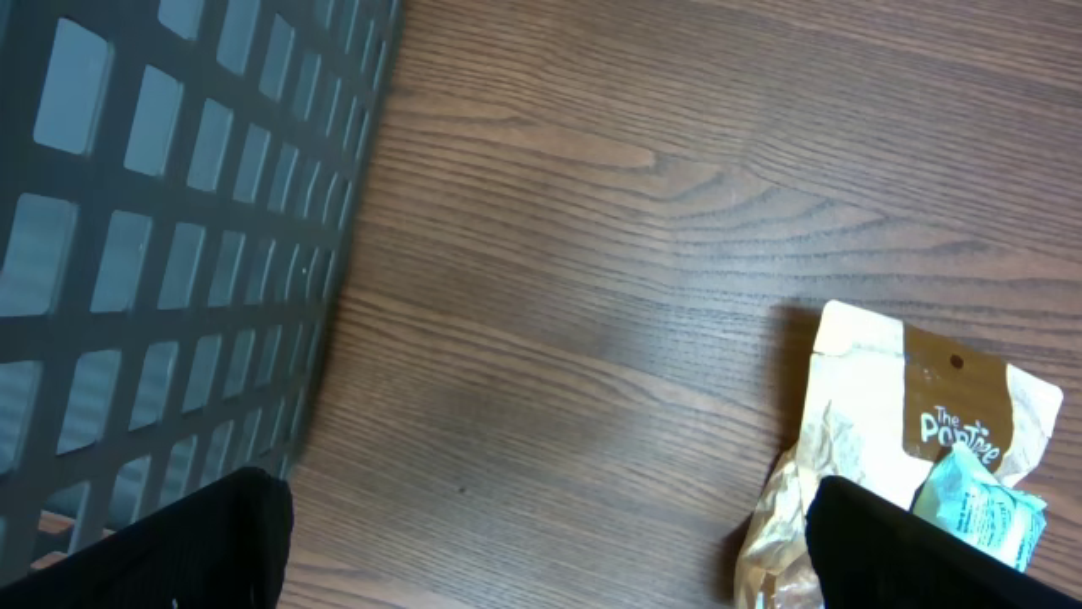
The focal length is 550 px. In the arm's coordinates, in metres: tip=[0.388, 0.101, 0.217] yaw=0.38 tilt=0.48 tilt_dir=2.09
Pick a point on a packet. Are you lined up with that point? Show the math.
Packet: pixel (986, 513)
Spot straight below the gripper: (567, 371)
Gap right in the image ≈ 0.186 m
Gap up in the image ≈ -0.053 m
Image right, in the arm's axes = (cos(yaw), sin(yaw)) = (cos(0.38), sin(0.38)) = (0.929, 0.371)
Image up, in the arm's axes = (-sin(yaw), cos(yaw)) = (-0.371, 0.929)
Move = gap right * image right + gap up * image up = 0.186 * (0.929, 0.371) + (-0.053) * (-0.371, 0.929) = (0.192, 0.020) m
Target = tip + move = (0.388, 0.101) + (0.192, 0.020) = (0.580, 0.121) m
Distance to move = sqrt(0.192^2 + 0.020^2) = 0.193 m
Lined up (within 0.02 m)? 0.193 >= 0.02, so no
